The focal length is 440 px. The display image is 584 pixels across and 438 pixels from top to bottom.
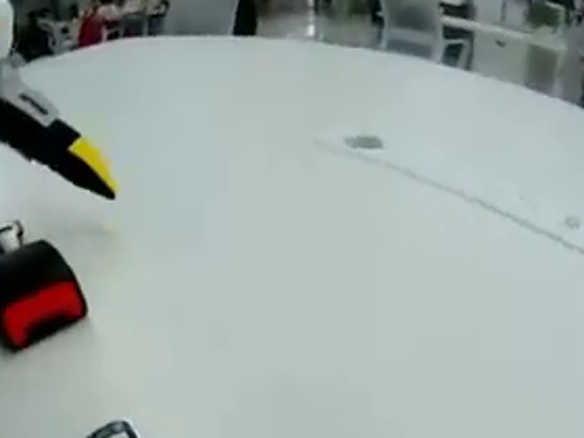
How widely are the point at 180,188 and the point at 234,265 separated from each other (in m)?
0.139

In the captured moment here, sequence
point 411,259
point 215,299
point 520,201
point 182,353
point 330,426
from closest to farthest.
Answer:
point 330,426 < point 182,353 < point 215,299 < point 411,259 < point 520,201

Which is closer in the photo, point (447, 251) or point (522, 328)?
point (522, 328)

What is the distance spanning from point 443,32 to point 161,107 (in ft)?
8.388

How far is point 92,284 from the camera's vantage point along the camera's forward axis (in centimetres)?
26.2

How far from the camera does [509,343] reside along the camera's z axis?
22.6 centimetres

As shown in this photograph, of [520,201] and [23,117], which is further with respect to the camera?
[520,201]

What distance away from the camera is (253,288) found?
0.858 feet

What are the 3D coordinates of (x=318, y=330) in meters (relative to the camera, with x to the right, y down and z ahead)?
(0.014, 0.058, 0.230)

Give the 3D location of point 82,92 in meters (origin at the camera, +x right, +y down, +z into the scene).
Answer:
(-0.399, -0.270, 0.791)

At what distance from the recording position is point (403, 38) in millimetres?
2707

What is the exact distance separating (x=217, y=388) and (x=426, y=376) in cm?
10.3

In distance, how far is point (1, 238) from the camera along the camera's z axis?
292 mm

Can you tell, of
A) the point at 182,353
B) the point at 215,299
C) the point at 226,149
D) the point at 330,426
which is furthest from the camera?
the point at 226,149

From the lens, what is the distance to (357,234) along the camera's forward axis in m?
0.322

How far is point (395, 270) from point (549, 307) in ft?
0.365

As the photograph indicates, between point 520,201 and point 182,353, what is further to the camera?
point 520,201

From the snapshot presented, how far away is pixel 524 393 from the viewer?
0.193 metres

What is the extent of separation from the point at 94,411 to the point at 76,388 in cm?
2.0

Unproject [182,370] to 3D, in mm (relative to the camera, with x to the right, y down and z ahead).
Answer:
(-53, 73, 201)

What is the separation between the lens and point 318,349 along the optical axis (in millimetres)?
217

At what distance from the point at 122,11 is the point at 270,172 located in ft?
16.570

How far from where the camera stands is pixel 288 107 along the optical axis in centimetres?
61.1
